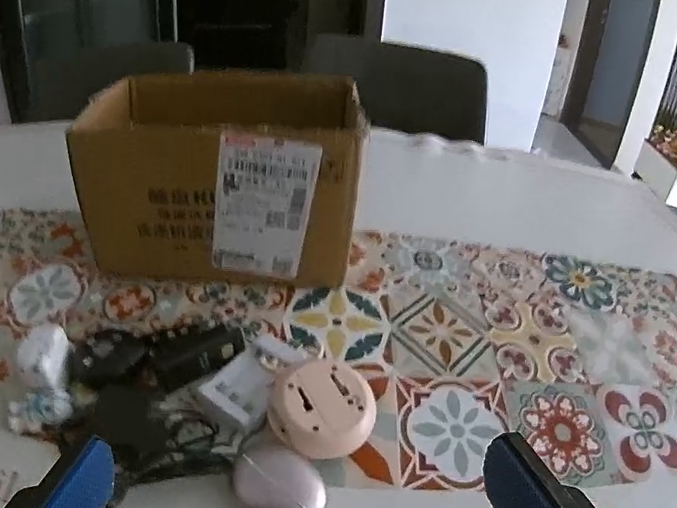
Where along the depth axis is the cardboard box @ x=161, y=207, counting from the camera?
37.4 centimetres.
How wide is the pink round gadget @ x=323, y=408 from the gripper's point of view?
7.0 centimetres.
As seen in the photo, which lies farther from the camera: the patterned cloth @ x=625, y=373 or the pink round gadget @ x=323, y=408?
The patterned cloth.
